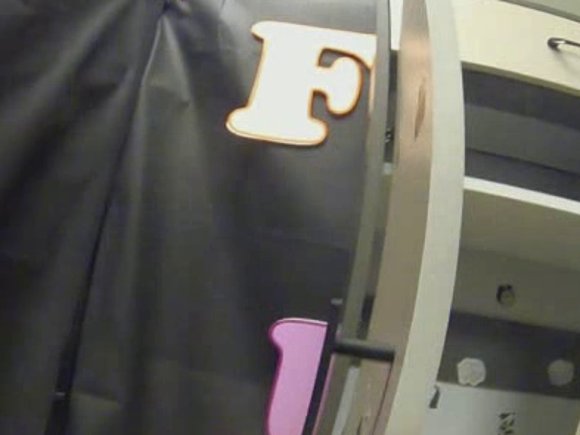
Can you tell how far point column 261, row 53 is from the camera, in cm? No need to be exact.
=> 85 centimeters
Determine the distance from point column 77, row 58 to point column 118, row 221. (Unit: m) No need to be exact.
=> 0.30 meters
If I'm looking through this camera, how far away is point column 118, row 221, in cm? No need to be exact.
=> 69 centimeters
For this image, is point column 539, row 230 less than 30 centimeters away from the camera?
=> no
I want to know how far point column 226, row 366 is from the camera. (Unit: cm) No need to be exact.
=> 68 centimeters
